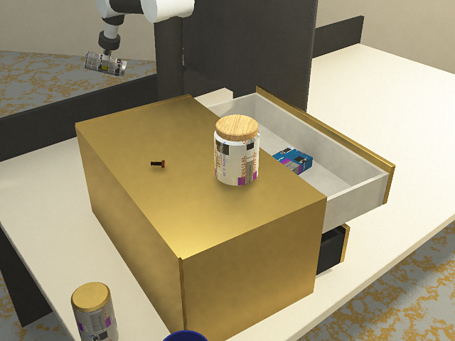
Operator: Tell me the distance between the can at <94, 312> and the monitor at <253, 45>.
Robot: 86 cm
Operator: Now determine: the monitor at <253, 45> or the jar at <236, 150>, which is farther from the camera?
Robot: the monitor
Operator: What distance separates the spot at pixel <203, 195> from the jar at <236, 150>?
Robot: 10 cm
Operator: Does the spot at pixel <431, 156> or the can at <94, 312> sit farther from the camera?
Robot: the spot at pixel <431, 156>
